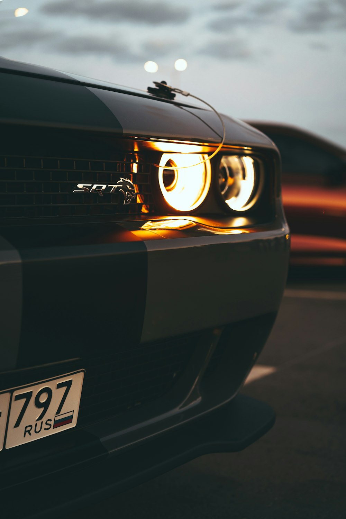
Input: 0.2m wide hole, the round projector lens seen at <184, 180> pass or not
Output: Yes
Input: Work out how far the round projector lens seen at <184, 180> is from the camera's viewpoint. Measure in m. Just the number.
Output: 2.25
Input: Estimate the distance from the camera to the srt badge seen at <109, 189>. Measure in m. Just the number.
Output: 2.05
